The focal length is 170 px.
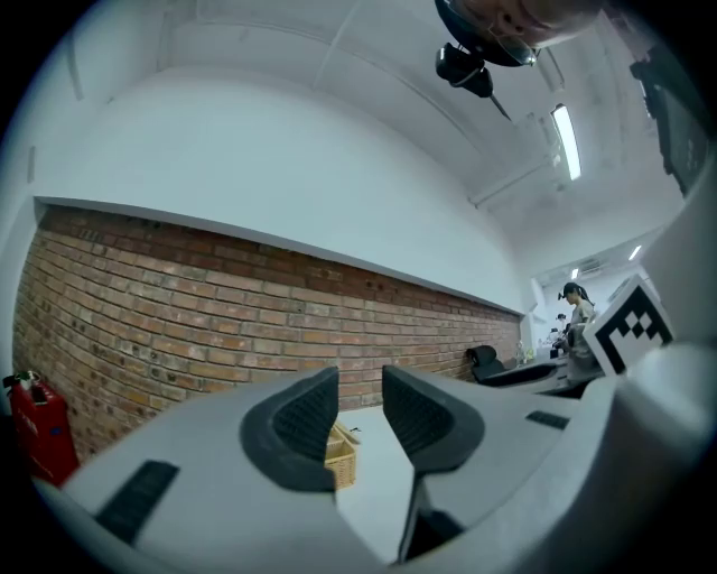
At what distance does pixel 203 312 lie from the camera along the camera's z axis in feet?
1.588

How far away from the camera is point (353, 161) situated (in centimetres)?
86.6

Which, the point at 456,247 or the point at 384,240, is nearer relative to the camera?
the point at 384,240

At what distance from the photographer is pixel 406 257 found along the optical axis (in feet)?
2.835

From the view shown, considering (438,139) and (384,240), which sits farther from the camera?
(438,139)

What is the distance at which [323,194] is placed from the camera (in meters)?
0.699

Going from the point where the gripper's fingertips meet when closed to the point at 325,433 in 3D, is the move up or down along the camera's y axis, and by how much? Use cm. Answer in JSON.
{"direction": "down", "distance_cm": 4.4}

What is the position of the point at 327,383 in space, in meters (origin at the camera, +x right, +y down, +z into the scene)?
(-0.020, 0.062, 0.097)

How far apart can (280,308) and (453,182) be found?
2203 millimetres

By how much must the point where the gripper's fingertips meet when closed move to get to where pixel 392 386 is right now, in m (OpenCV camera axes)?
(0.014, 0.011, -0.011)

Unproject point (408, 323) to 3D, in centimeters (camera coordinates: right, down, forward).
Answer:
(28.2, 21.3, 93.7)

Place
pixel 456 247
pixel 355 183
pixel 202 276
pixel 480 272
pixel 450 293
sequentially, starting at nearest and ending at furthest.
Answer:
pixel 202 276, pixel 355 183, pixel 450 293, pixel 456 247, pixel 480 272

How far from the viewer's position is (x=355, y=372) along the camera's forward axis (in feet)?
2.333

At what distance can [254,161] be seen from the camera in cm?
56.5

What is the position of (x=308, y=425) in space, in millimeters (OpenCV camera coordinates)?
(-28, 77, 76)

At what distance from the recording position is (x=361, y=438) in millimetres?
429

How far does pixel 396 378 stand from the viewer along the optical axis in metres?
0.097

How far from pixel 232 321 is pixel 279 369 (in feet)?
0.824

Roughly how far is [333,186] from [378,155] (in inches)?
23.19

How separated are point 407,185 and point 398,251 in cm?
61.4

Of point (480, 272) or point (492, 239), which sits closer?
point (480, 272)

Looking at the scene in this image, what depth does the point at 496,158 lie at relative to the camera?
55.15 inches

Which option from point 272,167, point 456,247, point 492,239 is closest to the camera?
point 272,167

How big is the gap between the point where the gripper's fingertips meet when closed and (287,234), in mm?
589

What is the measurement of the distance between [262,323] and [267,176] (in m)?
0.600

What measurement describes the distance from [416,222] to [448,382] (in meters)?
1.078

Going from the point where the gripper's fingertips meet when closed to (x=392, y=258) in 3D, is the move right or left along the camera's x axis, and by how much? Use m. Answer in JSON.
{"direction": "right", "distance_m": 0.156}
